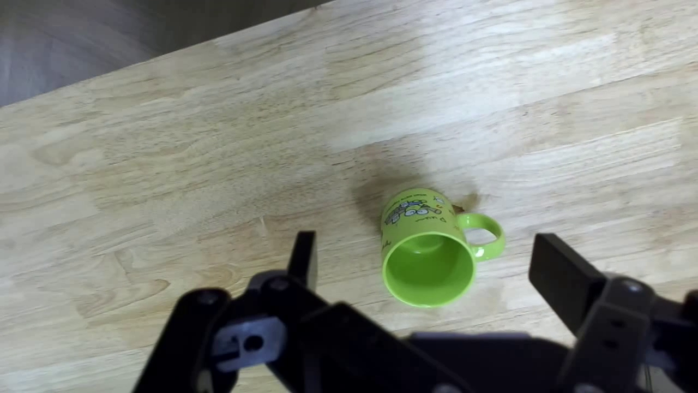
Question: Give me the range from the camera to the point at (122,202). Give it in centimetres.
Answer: About 45.7 cm.

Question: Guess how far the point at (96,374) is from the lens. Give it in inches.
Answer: About 23.2 in.

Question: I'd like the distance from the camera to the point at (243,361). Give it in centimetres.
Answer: About 11.4 cm.

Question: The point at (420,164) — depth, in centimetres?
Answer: About 42.1 cm.

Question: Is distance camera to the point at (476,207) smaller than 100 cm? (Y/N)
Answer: Y.

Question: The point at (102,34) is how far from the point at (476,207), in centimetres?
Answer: About 111.4 cm.

